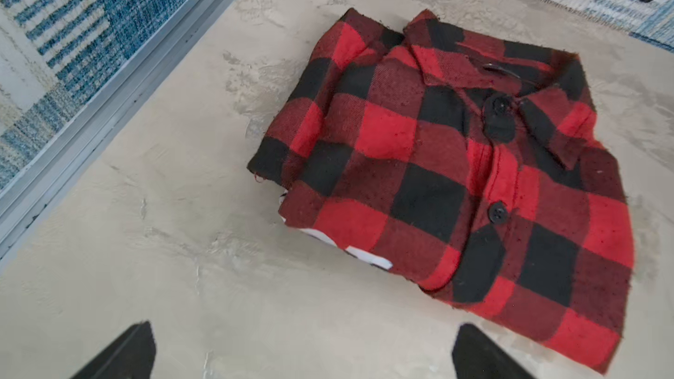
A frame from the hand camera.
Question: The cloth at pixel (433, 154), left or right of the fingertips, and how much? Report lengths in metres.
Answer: 0.089 metres right

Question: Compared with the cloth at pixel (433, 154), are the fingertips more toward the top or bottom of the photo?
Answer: bottom

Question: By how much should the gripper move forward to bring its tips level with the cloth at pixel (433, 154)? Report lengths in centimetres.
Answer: 12.6 centimetres

